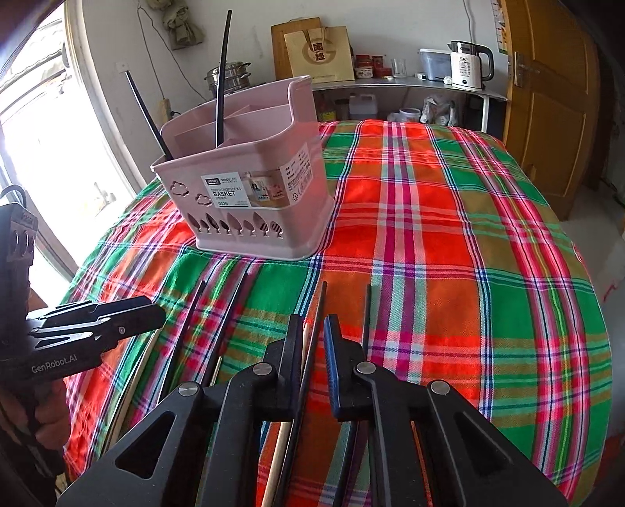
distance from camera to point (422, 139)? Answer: It's 34.5 cm away.
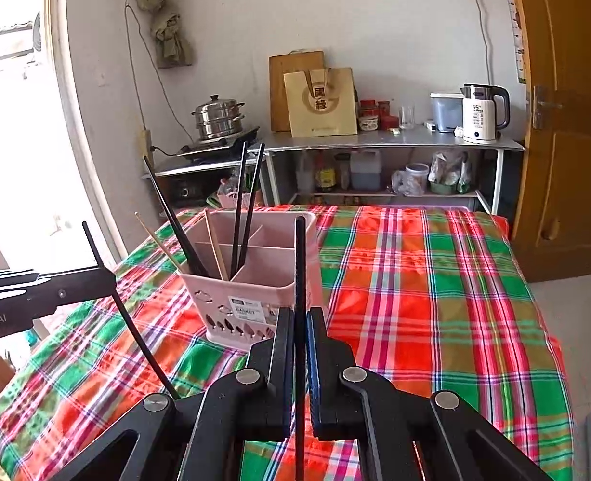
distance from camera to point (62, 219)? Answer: It's 297.3 cm away.
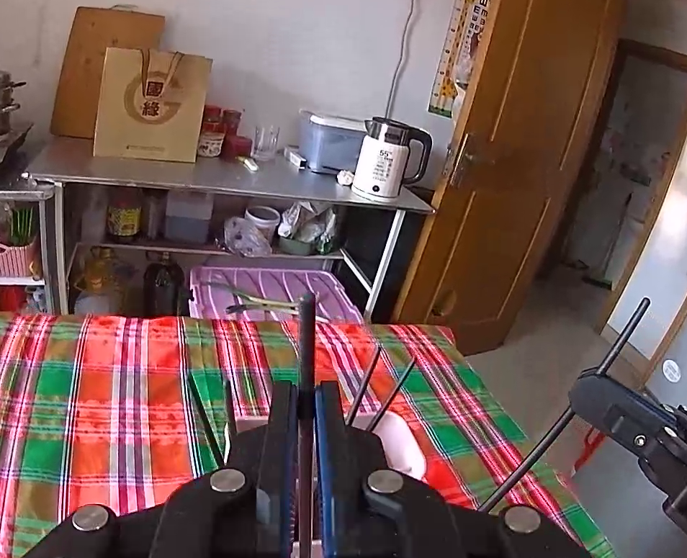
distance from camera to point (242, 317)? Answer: It's 130.0 cm away.
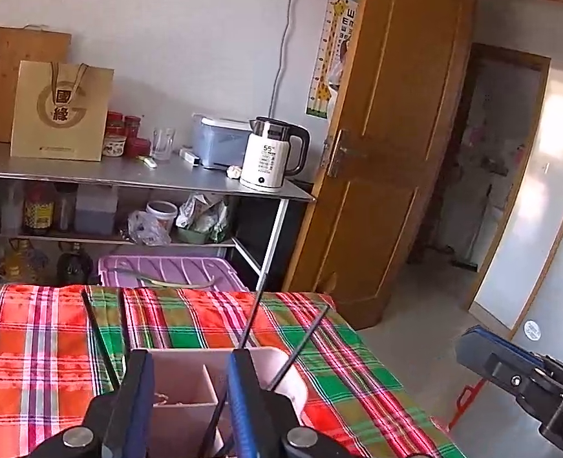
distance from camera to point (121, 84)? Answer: It's 138.2 cm away.
